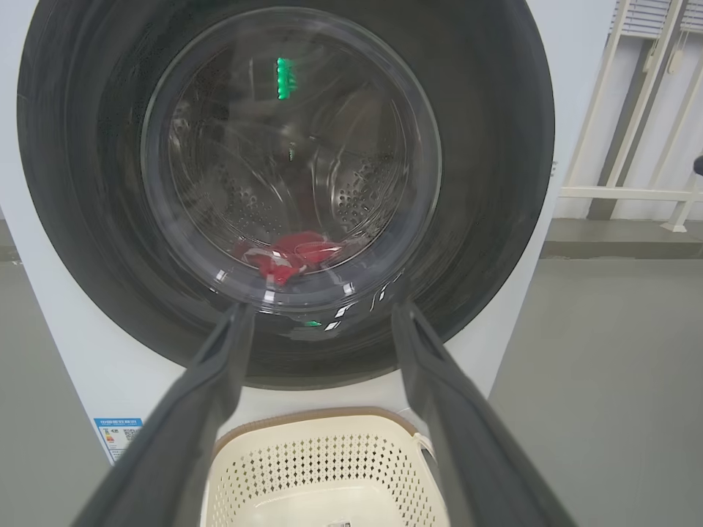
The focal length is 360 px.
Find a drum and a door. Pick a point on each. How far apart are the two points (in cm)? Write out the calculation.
Drum: at (297, 186), depth ≈ 44.2 cm
Door: at (73, 184), depth ≈ 33.1 cm
Gap across the image ≈ 20.6 cm
Depth gap = 44.2 − 33.1 = 11.1 cm
Straight-line distance = √(gap across the image² + depth gap²) = √(20.6² + 11.1²) = 23.4 cm
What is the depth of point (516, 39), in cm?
27.5
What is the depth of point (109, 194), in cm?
35.2
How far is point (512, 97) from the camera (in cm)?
30.2
